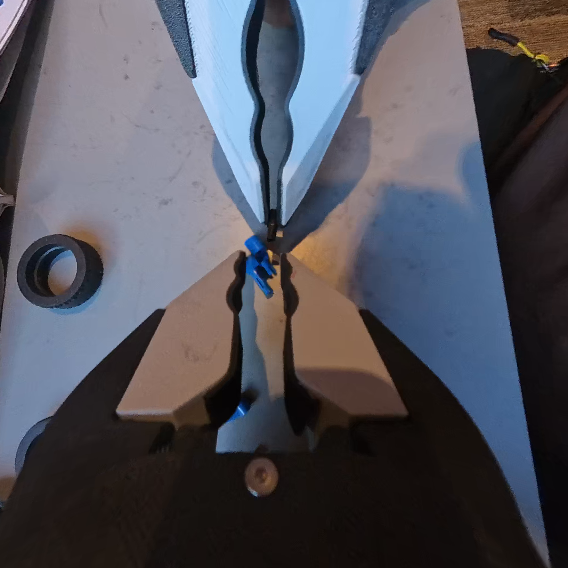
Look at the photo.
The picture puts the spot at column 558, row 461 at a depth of 17.9 cm.
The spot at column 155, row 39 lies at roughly 18.0 cm from the camera.
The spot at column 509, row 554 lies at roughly 4.8 cm from the camera.
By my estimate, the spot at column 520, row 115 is 22.7 cm from the camera.
